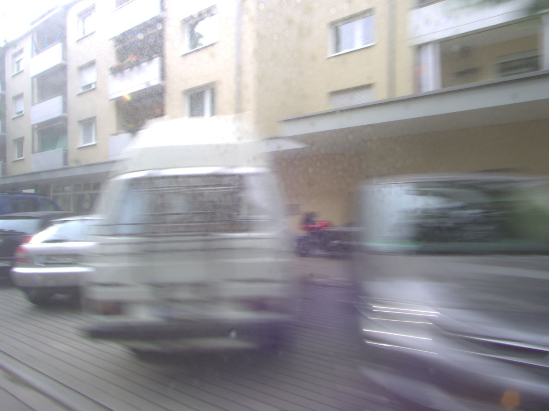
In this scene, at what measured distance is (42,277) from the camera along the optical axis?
5016mm

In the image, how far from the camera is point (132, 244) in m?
2.90

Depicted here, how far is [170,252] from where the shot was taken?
2875 mm

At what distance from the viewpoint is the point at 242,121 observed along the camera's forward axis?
345 centimetres

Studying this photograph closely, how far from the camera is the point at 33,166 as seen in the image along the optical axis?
21.0 m

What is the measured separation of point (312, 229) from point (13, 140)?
24036mm

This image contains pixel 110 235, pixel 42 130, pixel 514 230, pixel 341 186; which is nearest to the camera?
pixel 110 235

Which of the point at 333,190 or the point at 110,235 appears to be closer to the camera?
the point at 110,235

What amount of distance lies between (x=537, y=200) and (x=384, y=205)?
1.24 m

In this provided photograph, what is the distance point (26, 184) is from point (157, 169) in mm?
24466

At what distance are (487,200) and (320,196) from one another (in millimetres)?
7665

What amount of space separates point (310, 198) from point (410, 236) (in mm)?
7200

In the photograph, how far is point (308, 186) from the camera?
10618 mm

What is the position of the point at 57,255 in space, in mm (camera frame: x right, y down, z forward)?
(-3234, 718, 5104)

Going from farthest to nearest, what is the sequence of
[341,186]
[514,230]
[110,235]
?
[341,186]
[514,230]
[110,235]

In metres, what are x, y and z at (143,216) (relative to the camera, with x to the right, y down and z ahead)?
(-1.21, 0.10, 3.14)

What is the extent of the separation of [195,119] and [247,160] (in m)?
0.73

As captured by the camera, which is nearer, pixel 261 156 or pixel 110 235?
pixel 110 235

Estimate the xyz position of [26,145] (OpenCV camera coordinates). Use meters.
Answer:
(-16.01, -3.74, 22.30)

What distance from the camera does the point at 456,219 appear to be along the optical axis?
415 centimetres

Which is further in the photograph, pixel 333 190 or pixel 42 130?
pixel 42 130

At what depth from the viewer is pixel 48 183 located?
21.6 metres

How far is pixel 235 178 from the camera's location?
318 cm
